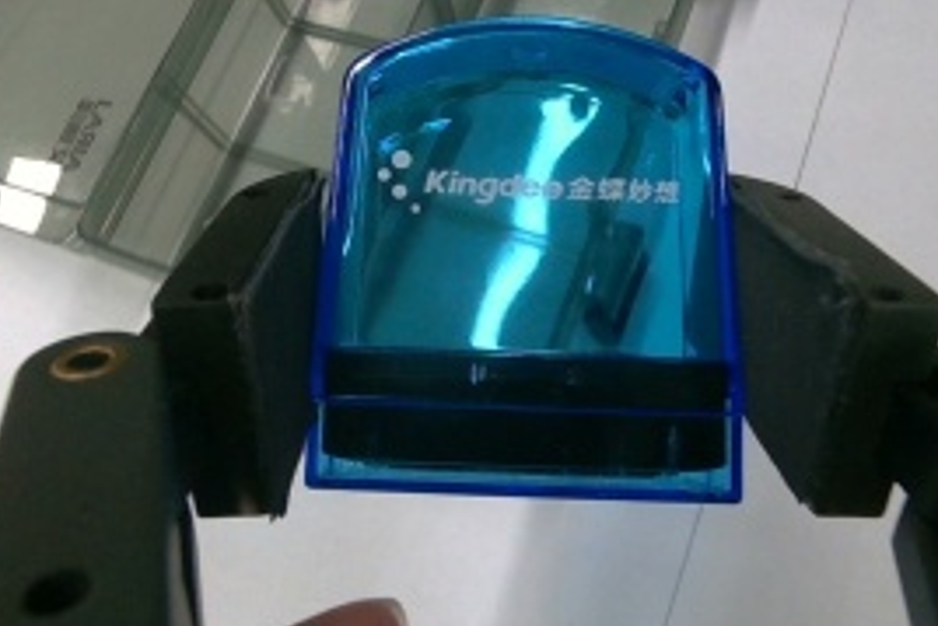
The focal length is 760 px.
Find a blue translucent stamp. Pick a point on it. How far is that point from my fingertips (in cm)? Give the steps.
Where the fingertips would meet: at (499, 271), depth ≈ 10.8 cm
Blue translucent stamp: at (523, 372), depth ≈ 9.2 cm
Forward = object depth − fingertip depth = 9.2 − 10.8 = -1.6 cm
Right of the fingertips ≈ 0.2 cm
Down from the fingertips ≈ 1.3 cm
Total distance = √(forward² + right² + down²) = √((-1.6)² + 0.2² + 1.3²) = 2.1 cm
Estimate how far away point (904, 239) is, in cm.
20.3
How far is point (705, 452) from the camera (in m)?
0.091
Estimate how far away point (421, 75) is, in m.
0.100
